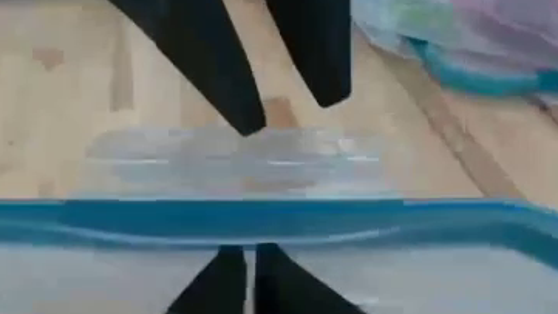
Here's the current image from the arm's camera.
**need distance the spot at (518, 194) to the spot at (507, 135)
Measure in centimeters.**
3.4 cm

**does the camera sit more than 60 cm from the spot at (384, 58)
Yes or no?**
No

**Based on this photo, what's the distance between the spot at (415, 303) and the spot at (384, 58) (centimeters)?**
14.0 cm

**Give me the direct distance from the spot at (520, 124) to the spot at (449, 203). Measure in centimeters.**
6.6 cm

